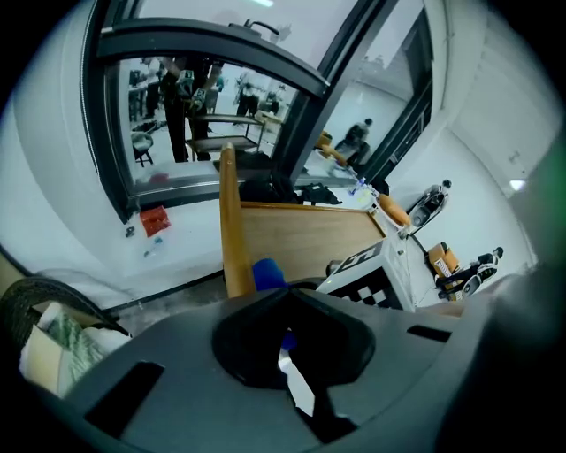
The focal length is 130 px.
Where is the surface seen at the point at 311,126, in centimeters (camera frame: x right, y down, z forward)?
(13.0, -50.8, 59.1)

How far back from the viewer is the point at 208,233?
0.534 metres

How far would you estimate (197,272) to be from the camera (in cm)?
42.1

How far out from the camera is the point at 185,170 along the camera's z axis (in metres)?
0.700

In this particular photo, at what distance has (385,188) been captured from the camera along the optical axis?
200.5 cm

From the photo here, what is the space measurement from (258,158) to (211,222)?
0.524m

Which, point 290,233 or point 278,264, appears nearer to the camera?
point 278,264

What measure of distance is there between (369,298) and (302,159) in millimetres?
781

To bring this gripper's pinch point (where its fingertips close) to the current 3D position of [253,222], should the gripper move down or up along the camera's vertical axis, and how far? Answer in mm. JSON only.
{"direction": "up", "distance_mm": 59}

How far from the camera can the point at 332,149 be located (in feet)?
6.658

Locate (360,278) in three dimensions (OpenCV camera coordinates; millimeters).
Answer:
(58, 42, 93)

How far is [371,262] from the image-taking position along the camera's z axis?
0.091 metres

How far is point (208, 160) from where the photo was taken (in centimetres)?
86.4

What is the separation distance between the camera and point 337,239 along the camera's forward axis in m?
0.420

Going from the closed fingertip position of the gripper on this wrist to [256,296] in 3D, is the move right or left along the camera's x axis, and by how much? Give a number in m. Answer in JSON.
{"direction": "left", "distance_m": 0.028}

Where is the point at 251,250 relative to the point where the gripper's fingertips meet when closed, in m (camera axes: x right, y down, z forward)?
(-0.084, 0.004, 0.174)

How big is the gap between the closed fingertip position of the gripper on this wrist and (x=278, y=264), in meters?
0.186

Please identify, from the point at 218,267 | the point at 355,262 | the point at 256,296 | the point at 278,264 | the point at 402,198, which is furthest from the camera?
the point at 402,198

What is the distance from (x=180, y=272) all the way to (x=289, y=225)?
424 millimetres

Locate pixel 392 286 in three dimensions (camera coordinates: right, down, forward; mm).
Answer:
(81, 47, 81)

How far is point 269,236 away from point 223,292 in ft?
0.965

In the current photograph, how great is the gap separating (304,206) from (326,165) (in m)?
1.474

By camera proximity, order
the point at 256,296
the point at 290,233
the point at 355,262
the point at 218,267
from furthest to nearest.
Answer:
the point at 218,267 > the point at 290,233 > the point at 355,262 > the point at 256,296

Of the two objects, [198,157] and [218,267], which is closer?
[218,267]

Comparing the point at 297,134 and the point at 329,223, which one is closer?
the point at 329,223

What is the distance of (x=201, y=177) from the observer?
26.08 inches

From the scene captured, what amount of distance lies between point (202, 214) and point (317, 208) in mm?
518
